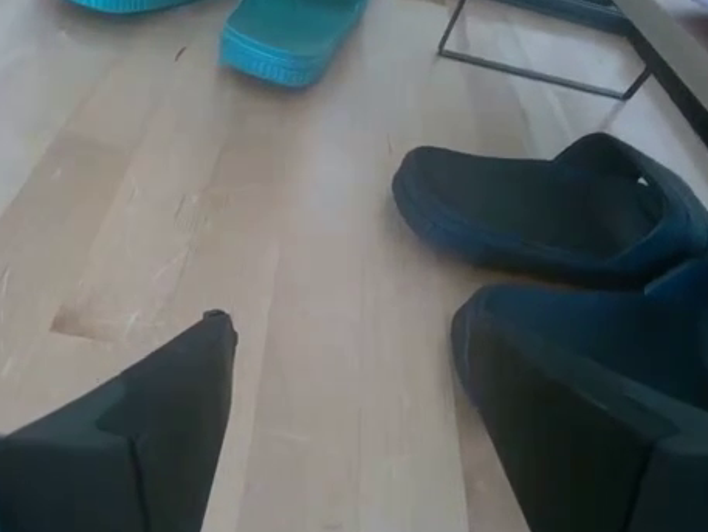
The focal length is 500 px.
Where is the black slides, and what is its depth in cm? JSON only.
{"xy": [546, 210], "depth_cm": 31.2}
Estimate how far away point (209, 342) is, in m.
0.090
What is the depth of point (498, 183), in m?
0.318
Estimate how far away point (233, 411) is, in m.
0.216
